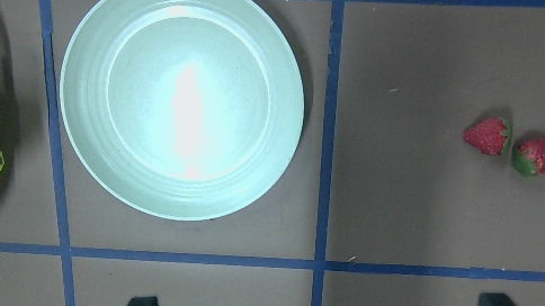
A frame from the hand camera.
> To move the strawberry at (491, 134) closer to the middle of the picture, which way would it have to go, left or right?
Left
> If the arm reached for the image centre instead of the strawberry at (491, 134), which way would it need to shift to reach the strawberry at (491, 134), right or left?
Right
